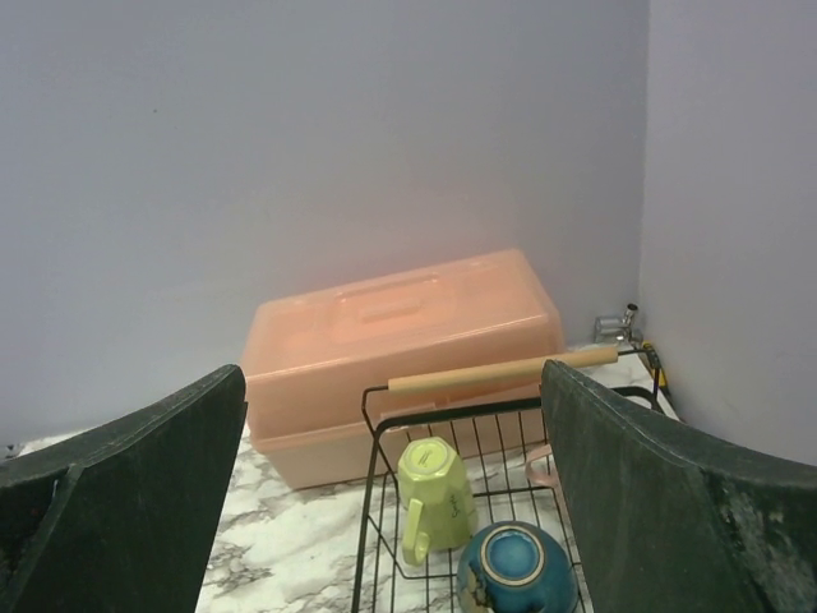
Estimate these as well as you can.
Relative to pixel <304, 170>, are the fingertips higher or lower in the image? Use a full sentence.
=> The fingertips are lower in the image.
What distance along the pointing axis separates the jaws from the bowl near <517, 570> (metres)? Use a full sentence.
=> For the fingertips to be even with the bowl near <517, 570>, the arm must advance 0.032 metres.
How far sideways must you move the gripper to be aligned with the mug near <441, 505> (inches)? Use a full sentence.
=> The lateral shift required before the jaws line up with the mug near <441, 505> is 1.5 inches right.
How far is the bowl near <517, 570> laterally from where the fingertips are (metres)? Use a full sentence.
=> The side-to-side move that centers the gripper on the bowl near <517, 570> is 0.106 metres right.
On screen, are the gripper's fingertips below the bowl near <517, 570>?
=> No.
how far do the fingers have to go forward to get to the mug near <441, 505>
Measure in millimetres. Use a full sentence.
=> Measured along the approach axis, the fingertips are short of the mug near <441, 505> by 101 millimetres.
